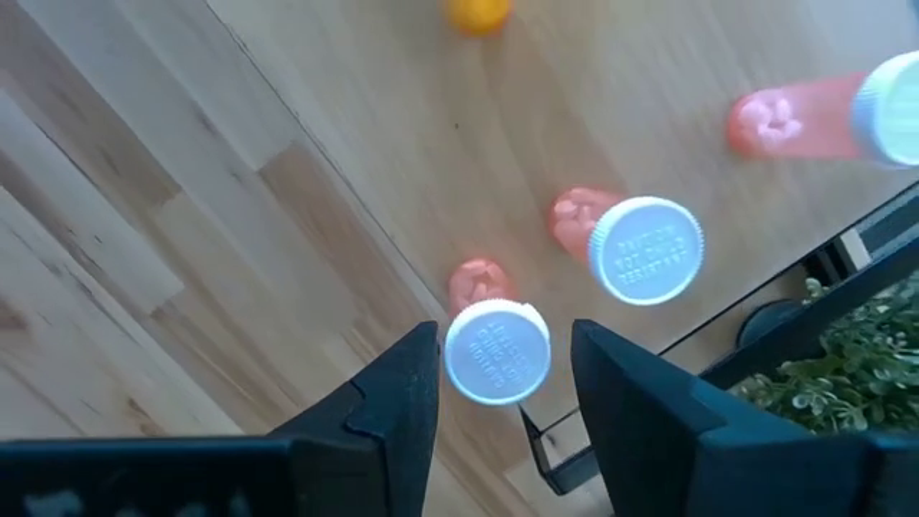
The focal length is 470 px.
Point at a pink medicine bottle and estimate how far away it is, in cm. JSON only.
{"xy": [843, 117], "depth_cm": 11.7}
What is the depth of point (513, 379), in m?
0.103
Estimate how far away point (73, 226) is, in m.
0.297
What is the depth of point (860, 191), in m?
0.176
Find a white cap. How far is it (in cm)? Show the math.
Pixel: (496, 343)
Endpoints: (497, 299), (497, 404)
Apparent size = 404 − 299 = 105 px
Real size ≈ 2.4 cm
Distance from the camera = focal length × real size / apparent size = 470 × 2.4 / 105 = 10.7 cm
